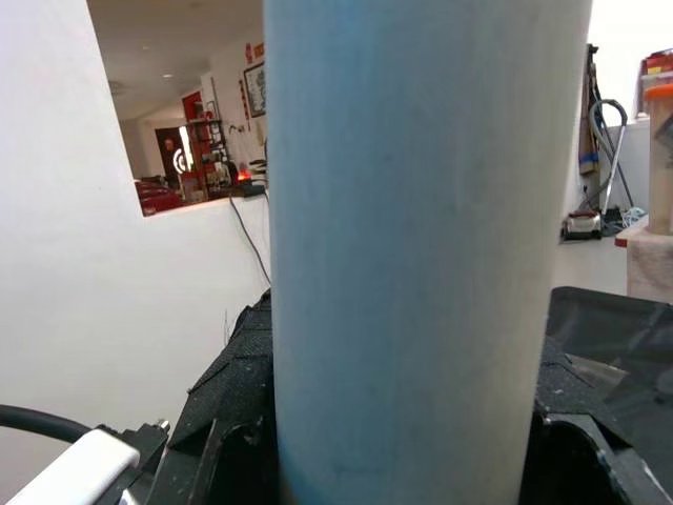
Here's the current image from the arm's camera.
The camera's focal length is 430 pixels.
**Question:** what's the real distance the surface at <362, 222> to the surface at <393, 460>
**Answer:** 31 millimetres

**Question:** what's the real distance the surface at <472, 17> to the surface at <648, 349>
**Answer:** 603 millimetres

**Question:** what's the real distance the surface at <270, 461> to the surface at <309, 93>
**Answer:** 52 millimetres

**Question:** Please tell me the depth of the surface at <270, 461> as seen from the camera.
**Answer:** 63 millimetres

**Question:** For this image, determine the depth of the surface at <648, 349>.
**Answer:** 510 millimetres

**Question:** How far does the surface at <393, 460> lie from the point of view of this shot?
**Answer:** 55 millimetres

